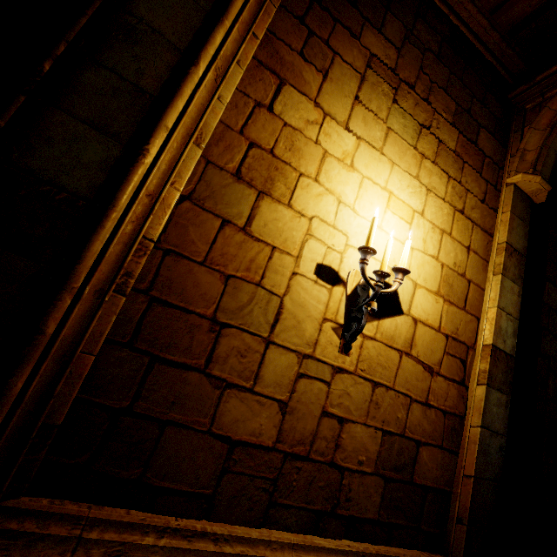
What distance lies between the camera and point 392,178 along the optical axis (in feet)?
7.90

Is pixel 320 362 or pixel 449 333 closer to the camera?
pixel 320 362

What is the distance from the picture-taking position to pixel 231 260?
176cm

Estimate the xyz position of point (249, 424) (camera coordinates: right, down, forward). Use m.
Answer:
(-0.18, 0.88, 1.68)

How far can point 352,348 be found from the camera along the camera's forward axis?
2.01m

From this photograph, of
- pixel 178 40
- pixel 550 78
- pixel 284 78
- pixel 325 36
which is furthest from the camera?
pixel 550 78

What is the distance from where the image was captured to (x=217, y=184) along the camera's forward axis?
177 centimetres

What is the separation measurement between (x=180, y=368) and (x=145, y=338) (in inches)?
9.9

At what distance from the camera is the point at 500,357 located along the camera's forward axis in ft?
8.35

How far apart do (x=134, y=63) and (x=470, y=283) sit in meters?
3.07

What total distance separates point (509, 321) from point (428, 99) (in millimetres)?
2304

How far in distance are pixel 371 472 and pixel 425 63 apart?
3723 mm

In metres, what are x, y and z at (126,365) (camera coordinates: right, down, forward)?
(-0.79, 0.46, 1.46)

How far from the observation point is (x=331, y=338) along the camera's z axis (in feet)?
6.46

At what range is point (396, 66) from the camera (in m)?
2.62

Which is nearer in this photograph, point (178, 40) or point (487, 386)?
point (178, 40)

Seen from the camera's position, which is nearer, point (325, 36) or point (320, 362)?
point (320, 362)

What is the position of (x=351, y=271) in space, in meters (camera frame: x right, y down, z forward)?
(0.54, -0.05, 2.09)

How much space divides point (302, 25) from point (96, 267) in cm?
240

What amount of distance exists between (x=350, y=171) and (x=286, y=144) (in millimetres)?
567

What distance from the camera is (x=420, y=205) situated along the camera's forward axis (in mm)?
2506

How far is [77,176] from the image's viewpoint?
1.29 meters

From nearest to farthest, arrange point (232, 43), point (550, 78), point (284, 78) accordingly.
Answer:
point (232, 43) < point (284, 78) < point (550, 78)
